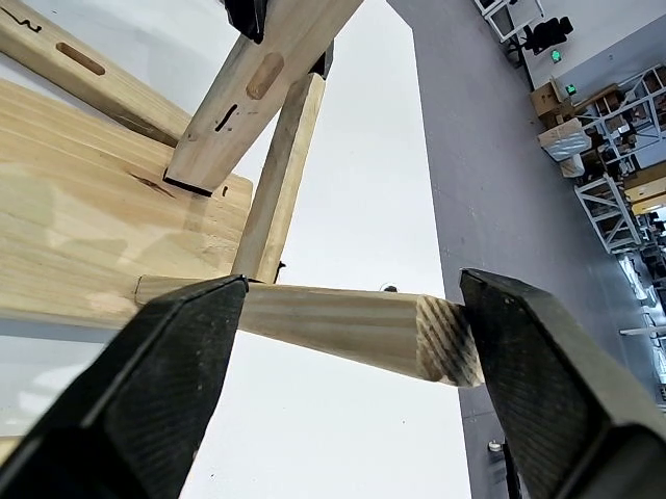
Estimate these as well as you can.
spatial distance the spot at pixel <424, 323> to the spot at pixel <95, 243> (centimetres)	21
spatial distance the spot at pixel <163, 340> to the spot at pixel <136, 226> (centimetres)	19
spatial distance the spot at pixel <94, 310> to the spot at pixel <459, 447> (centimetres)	39
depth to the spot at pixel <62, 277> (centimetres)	18
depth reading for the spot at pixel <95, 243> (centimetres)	19
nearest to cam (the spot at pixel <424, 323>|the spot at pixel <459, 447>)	spot at pixel <424, 323>
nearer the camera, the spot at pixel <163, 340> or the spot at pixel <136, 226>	spot at pixel <163, 340>
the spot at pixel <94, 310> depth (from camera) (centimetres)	19
